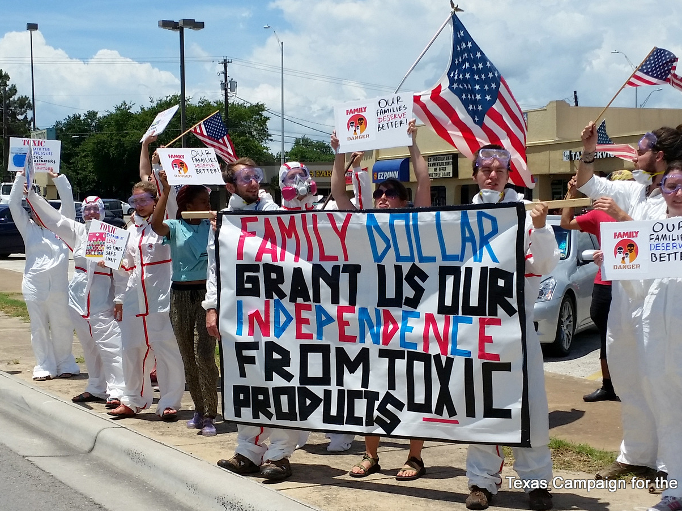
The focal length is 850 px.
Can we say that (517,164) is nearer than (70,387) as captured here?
Yes

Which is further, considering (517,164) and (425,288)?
(517,164)

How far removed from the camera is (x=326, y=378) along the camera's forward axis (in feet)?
16.8

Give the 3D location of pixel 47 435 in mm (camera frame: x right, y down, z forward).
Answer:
(-2381, 1460, 6881)

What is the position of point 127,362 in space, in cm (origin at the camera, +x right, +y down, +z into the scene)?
(-179, 90, 711)

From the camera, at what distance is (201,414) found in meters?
6.68

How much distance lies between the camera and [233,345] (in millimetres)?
5383

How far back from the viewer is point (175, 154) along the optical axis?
6618 mm

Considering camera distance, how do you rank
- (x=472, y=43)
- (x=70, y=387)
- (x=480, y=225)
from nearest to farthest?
1. (x=480, y=225)
2. (x=472, y=43)
3. (x=70, y=387)

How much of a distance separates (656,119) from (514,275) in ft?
107

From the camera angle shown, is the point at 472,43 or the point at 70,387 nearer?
the point at 472,43

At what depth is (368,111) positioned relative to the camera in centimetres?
590

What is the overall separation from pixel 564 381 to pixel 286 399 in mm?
3938

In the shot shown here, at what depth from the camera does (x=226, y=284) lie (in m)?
5.44

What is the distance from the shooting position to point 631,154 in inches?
390

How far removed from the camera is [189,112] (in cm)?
5779

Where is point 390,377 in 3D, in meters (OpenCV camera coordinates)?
(0.29, 0.71, 4.95)

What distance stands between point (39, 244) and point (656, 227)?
6.33 metres

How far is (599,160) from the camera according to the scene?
29.9m

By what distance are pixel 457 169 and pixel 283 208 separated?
31.3 metres

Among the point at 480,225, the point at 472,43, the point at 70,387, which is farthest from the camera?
the point at 70,387

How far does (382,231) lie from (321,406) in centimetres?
112

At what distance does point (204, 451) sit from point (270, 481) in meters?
0.89
